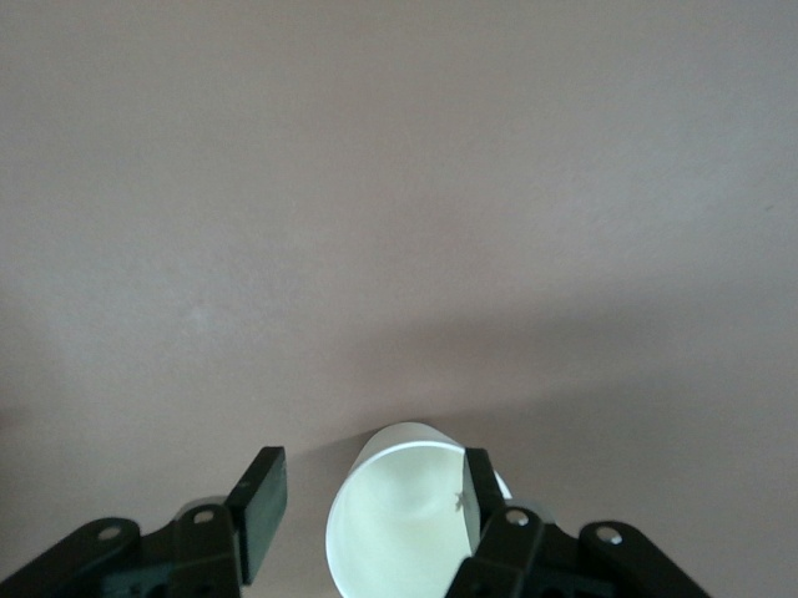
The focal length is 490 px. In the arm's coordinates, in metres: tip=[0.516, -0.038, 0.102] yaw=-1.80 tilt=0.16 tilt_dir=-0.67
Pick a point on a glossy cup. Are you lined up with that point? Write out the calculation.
Glossy cup: pixel (392, 523)
Going straight down, the gripper lands at: (372, 458)
Error right in the picture ≈ 0.010 m
Error up in the picture ≈ -0.052 m
Picture right, in the arm's axes = (cos(yaw), sin(yaw)) = (cos(-1.80), sin(-1.80)) = (-0.227, -0.974)
Picture up, in the arm's axes = (-sin(yaw), cos(yaw)) = (0.974, -0.227)
Move = error right * picture right + error up * picture up = 0.010 * (-0.227, -0.974) + (-0.052) * (0.974, -0.227) = (-0.053, 0.002) m
Goal = tip + move = (0.516, -0.038) + (-0.053, 0.002) = (0.463, -0.036) m
Distance to move = sqrt((-0.053)^2 + 0.002^2) = 0.053 m
Lined up (within 0.02 m)? 0.053 >= 0.02, so no
